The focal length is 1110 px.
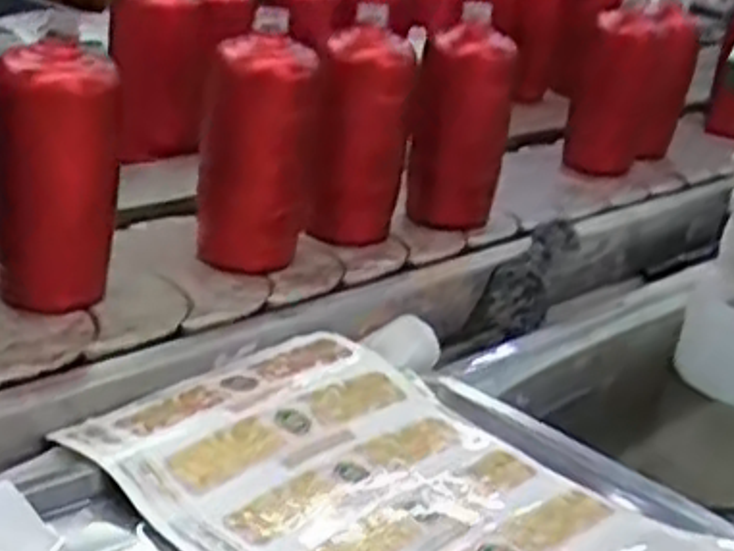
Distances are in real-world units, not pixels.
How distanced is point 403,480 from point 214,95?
1.160 feet

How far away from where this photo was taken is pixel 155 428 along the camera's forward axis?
61.7cm

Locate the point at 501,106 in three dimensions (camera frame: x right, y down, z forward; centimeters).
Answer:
(12.4, -15.6, 103.1)

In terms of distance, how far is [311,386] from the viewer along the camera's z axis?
689 millimetres

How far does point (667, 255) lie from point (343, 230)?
0.414m

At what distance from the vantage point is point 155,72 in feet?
3.393

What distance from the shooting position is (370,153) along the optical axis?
3.049 ft

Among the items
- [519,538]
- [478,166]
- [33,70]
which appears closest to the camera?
[519,538]

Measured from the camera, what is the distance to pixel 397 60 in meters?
0.906

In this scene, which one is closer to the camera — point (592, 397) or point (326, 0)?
point (592, 397)

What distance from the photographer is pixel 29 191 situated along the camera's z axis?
71.2 cm

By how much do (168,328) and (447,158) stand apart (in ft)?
1.382

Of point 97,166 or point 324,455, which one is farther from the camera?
point 97,166

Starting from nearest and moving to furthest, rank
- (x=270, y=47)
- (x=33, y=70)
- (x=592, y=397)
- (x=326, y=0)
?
1. (x=33, y=70)
2. (x=270, y=47)
3. (x=592, y=397)
4. (x=326, y=0)

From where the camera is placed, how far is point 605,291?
46.27 inches

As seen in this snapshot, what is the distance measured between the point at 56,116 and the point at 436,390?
0.303m

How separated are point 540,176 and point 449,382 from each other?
60.3 centimetres

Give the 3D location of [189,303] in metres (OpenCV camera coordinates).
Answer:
(-0.126, 0.020, 0.780)

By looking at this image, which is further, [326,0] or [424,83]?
[326,0]

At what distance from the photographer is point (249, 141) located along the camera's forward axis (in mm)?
836

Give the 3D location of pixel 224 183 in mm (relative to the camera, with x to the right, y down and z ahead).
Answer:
(-111, -72, 859)

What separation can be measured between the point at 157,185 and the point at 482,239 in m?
0.305

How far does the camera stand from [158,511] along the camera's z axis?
0.558 m
